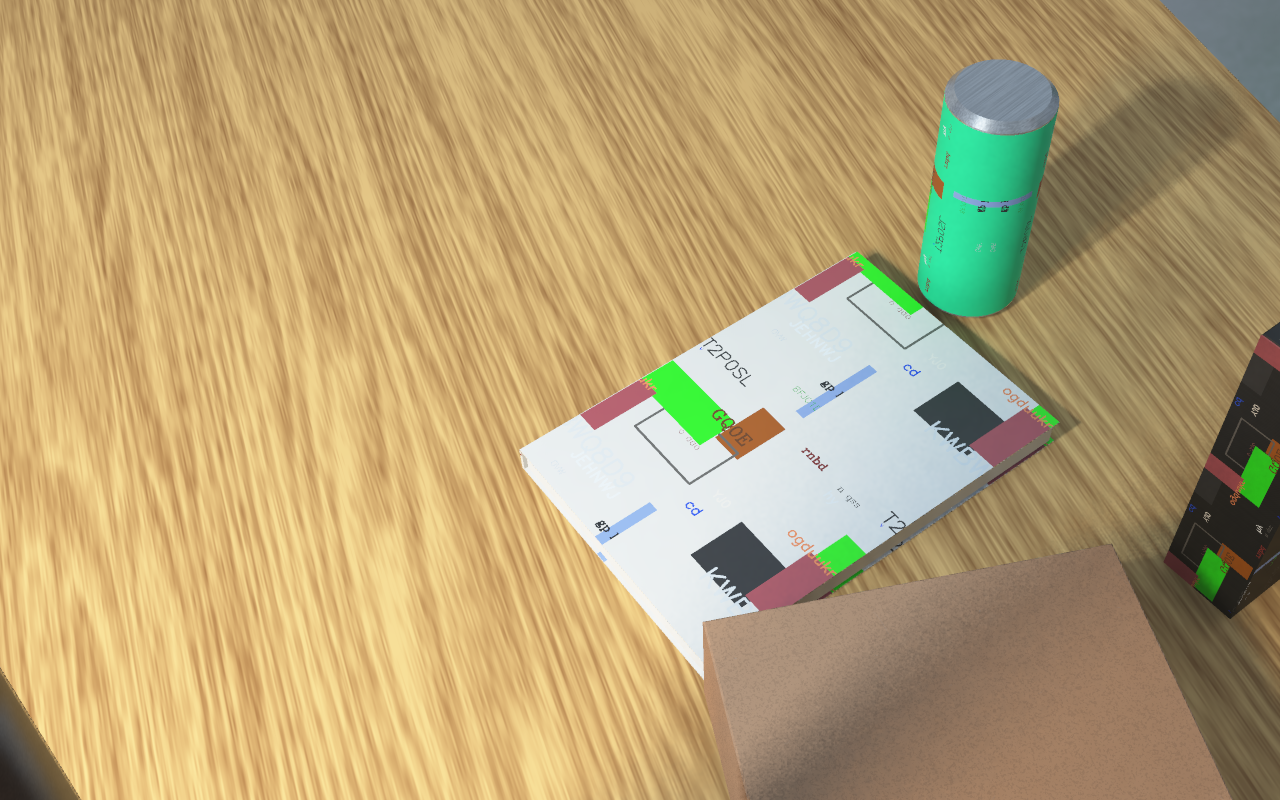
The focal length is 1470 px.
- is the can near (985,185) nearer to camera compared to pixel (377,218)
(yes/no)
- Yes
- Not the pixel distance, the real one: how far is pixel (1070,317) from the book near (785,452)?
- Around 18 centimetres
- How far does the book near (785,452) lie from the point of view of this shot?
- Around 71 centimetres
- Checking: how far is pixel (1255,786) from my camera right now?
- Around 61 centimetres
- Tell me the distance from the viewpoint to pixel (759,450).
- Around 71 centimetres
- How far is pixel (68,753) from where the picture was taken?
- Around 64 centimetres
